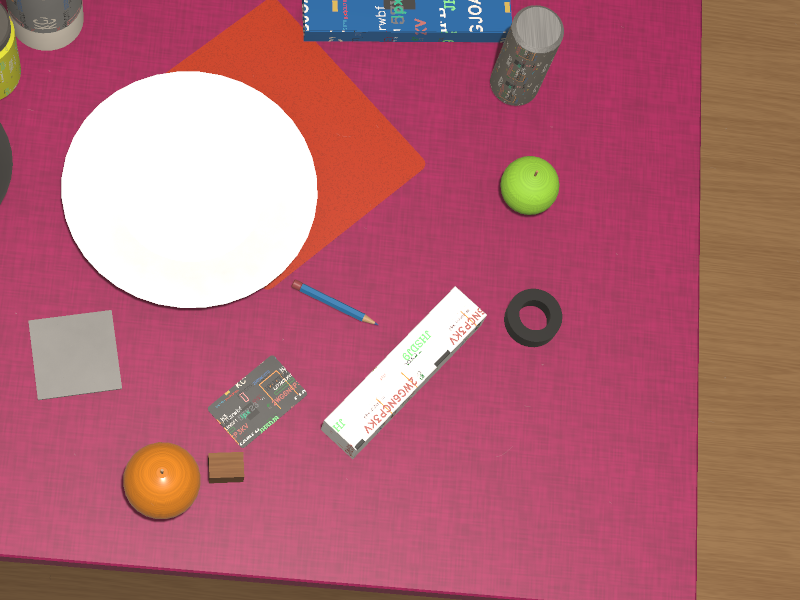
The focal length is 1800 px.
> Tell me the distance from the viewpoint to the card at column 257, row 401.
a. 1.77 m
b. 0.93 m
a
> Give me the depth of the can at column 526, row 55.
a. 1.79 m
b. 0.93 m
a
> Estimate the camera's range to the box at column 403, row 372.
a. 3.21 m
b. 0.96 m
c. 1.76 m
c
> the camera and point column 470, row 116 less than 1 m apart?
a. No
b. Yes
a
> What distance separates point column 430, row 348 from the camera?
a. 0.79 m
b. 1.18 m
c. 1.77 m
c
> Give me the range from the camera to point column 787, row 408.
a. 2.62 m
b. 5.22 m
a
